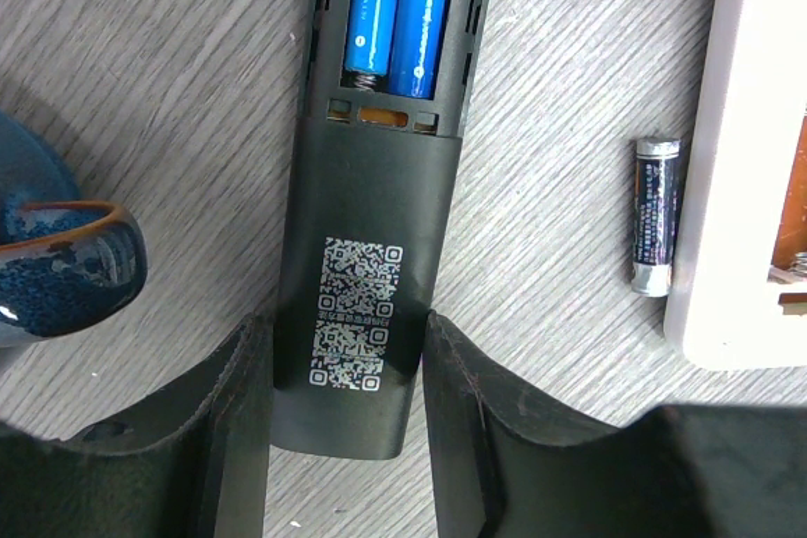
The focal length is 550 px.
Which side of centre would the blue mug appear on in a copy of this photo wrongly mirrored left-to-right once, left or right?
right

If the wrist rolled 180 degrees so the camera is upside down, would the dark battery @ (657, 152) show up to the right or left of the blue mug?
left

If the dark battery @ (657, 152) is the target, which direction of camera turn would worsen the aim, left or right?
left

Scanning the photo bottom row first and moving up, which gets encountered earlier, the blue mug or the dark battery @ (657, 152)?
the blue mug

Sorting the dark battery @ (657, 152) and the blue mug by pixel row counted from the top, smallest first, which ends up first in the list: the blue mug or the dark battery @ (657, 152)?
the dark battery

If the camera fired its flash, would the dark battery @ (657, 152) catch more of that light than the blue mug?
no

